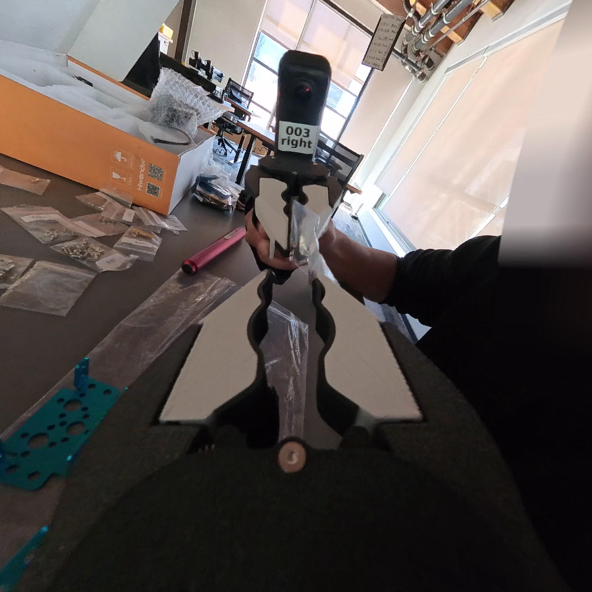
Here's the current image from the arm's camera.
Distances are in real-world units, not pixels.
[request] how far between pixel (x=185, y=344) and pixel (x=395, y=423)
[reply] Around 2.7 inches
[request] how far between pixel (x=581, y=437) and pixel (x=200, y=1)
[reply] Around 276.0 inches
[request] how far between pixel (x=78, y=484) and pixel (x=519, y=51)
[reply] Around 175.7 inches
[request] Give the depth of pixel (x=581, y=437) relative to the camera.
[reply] Around 7.6 inches
